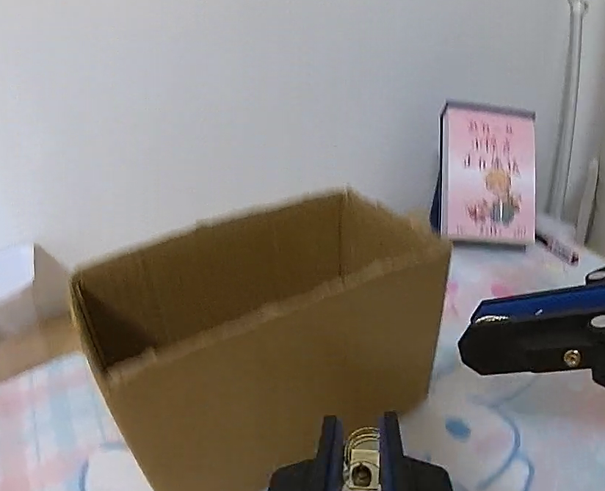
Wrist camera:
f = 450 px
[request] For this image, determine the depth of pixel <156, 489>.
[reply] Depth: 17.4 cm.
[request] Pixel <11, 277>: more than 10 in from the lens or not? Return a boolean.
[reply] true
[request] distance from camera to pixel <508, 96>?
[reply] 60.9 cm from the camera.
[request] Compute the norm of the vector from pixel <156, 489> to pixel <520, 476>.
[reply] Just about 19.9 cm.
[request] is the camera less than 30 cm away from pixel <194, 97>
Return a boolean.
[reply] false
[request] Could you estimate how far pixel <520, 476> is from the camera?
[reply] It's 21.2 cm away.
